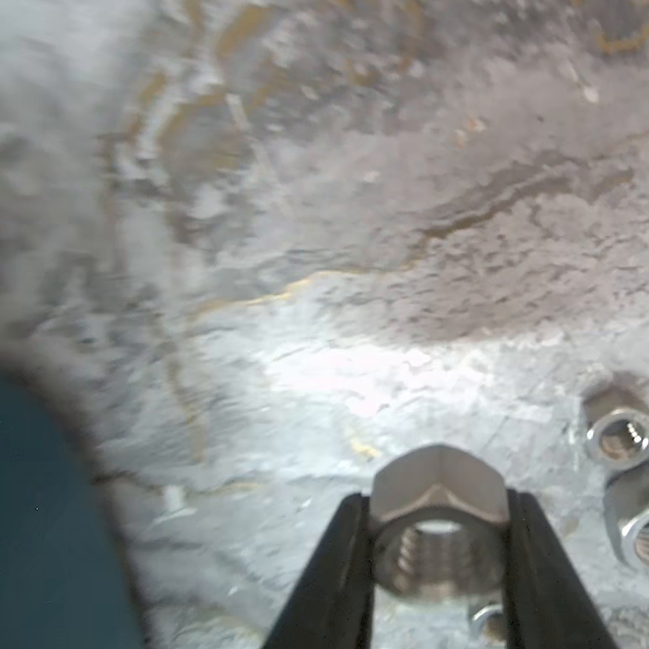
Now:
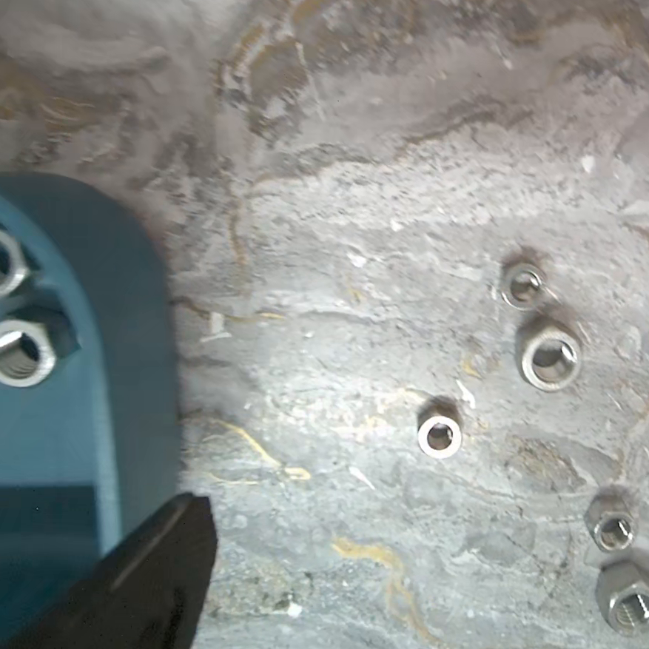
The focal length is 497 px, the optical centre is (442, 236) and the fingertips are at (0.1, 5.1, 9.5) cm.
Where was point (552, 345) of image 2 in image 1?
out of view
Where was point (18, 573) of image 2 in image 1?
out of view
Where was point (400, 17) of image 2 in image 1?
[400, 32]
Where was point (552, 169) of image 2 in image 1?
out of view
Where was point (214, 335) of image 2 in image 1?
[172, 513]
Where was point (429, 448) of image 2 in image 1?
[485, 627]
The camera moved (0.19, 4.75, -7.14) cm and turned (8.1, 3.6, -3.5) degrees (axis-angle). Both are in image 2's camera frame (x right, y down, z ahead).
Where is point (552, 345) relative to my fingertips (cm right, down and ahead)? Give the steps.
Match in image 1: out of view, so can't triangulate
Depth ≈ 19.3 cm
Right of the camera ≈ 4.3 cm
Down from the camera ≈ 4.0 cm
Offset = (right, down, depth) − fingertips = (4.3, 4.0, 19.3) − (0.1, 5.1, 9.5) = (4.2, -1.1, 9.8) cm
Between the fingers? no
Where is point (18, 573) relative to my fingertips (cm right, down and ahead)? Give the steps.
Match in image 1: out of view, so can't triangulate
Depth ≈ 18.1 cm
Right of the camera ≈ -15.5 cm
Down from the camera ≈ 11.5 cm
Offset = (right, down, depth) − fingertips = (-15.5, 11.5, 18.1) − (0.1, 5.1, 9.5) = (-15.6, 6.4, 8.6) cm
Between the fingers? no
